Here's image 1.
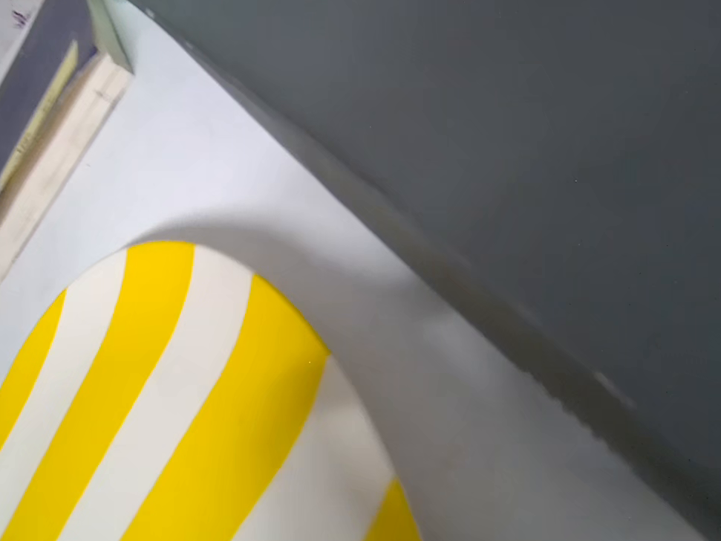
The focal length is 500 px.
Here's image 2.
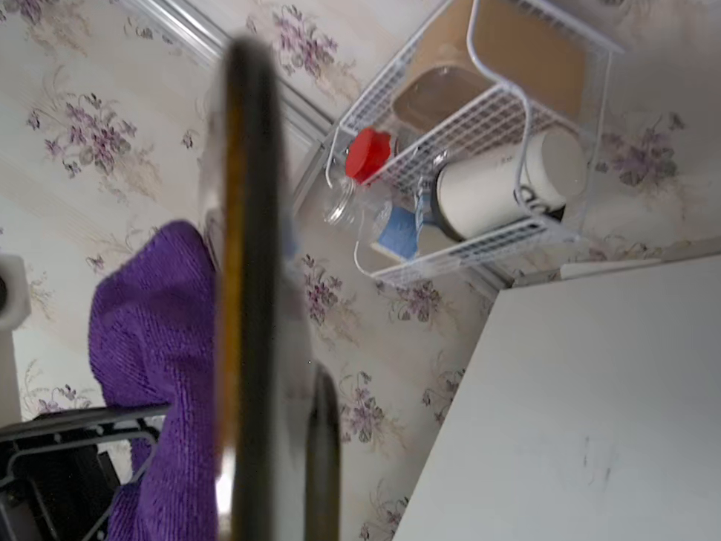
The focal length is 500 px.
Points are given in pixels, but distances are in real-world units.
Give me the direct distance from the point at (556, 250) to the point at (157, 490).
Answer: ~76.5 cm
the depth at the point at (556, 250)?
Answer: ~82.4 cm
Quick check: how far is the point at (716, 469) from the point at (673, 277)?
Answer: ~23.2 cm
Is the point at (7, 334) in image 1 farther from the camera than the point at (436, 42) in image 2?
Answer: no
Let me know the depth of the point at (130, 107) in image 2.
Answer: ~71.2 cm
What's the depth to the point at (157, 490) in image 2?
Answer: ~15.6 cm
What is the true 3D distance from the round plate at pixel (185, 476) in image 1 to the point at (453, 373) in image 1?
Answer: ~8.9 cm
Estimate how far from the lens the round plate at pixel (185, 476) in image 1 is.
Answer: ~14.6 cm
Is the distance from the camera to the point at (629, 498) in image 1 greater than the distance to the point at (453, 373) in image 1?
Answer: no
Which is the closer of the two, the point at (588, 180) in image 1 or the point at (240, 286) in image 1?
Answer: the point at (588, 180) in image 1
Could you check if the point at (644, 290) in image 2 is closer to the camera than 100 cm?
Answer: yes
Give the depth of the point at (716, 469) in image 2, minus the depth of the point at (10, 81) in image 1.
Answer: 17.5 cm
